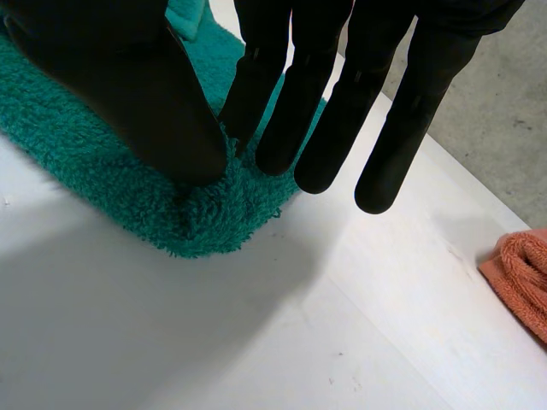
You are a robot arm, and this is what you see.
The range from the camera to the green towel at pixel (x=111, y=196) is 4.9 inches.
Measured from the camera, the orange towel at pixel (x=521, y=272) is 10.3 inches away.
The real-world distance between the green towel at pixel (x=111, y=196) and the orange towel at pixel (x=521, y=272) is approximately 11.7 inches.
